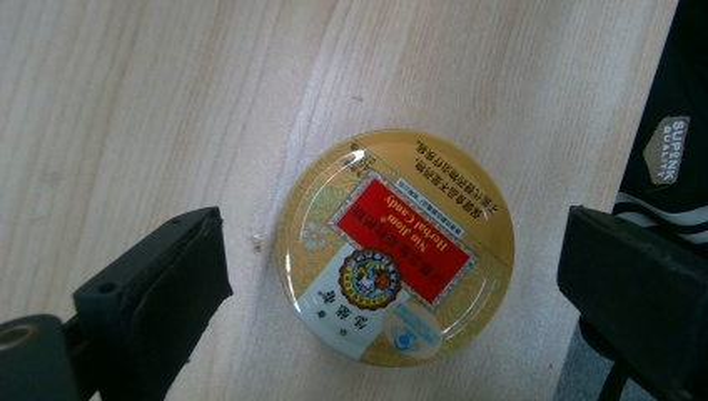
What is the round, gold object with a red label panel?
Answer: A herbal candy tin
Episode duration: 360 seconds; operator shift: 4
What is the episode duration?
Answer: The episode duration is 360 seconds.
Quick one: depth of the round gold candy tin @ 396,246 (centimeters)? No need to be exact. Tell me briefly.
Answer: I'd estimate 10 cm.
Report the depth value at pixel 201,351. [centimeters] No need to be exact. Tell me briefly.
Answer: I'd estimate 13 cm.
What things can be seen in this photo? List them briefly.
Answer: Round candy tin, wooden surface, dark fabric, gripper jaws
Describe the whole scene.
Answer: A round gold tin of Nin Jiom Herbal Candy lies on a light wood-grain surface, with its label upside down to the camera. Black gripper jaws reach in from the left and right. Dark fabric with pale stripes and a small tan patch is visible at the right edge.
